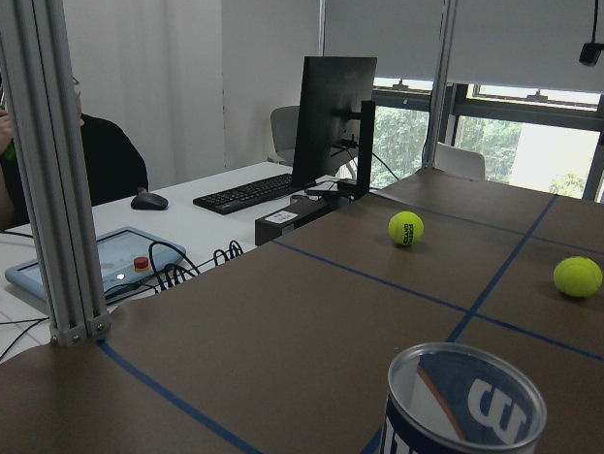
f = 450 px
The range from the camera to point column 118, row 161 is 159 centimeters.
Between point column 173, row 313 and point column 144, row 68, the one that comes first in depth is point column 173, row 313.
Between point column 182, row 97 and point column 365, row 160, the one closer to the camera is point column 365, row 160.
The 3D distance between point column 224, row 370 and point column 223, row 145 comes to 206 centimeters.
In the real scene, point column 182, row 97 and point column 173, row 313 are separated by 214 centimeters, point to point.
